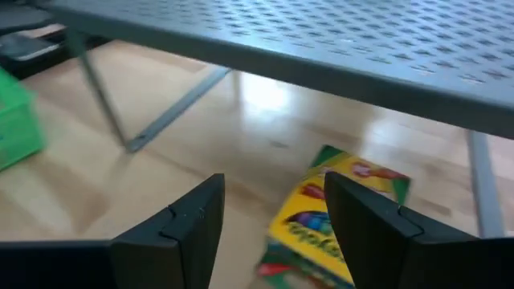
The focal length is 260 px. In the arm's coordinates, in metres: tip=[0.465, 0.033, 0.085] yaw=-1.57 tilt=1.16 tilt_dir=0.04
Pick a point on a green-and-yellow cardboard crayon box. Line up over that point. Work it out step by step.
Green-and-yellow cardboard crayon box: pixel (300, 229)
Spot straight below the gripper: (283, 273)
Offset right in the picture ≈ 0.013 m
Offset up in the picture ≈ 0.019 m
Picture right, in the arm's axes = (cos(yaw), sin(yaw)) = (cos(-1.57), sin(-1.57)) = (0.001, -1.000)
Picture up, in the arm's axes = (-sin(yaw), cos(yaw)) = (1.000, 0.001)
Move = offset right × picture right + offset up × picture up = 0.013 × (0.001, -1.000) + 0.019 × (1.000, 0.001) = (0.019, -0.013) m
Goal = tip + move = (0.465, 0.033) + (0.019, -0.013) = (0.484, 0.020) m
Distance to move = √(0.019² + (-0.013)²) = 0.023 m
Lined up to begin with (within 0.02 m)? 0.023 ≥ 0.02, so no
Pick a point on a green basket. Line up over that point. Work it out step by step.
Green basket: pixel (22, 143)
Spot straight below the gripper: (283, 273)
Offset right in the picture ≈ -0.233 m
Offset up in the picture ≈ 0.108 m
Picture right, in the arm's axes = (cos(yaw), sin(yaw)) = (cos(-1.57), sin(-1.57)) = (0.001, -1.000)
Picture up, in the arm's axes = (-sin(yaw), cos(yaw)) = (1.000, 0.001)
Move = offset right × picture right + offset up × picture up = -0.233 × (0.001, -1.000) + 0.108 × (1.000, 0.001) = (0.108, 0.233) m
Goal = tip + move = (0.465, 0.033) + (0.108, 0.233) = (0.573, 0.266) m
Distance to move = √(0.108² + 0.233²) = 0.257 m
Lined up to begin with (within 0.02 m)? 0.257 ≥ 0.02, so no
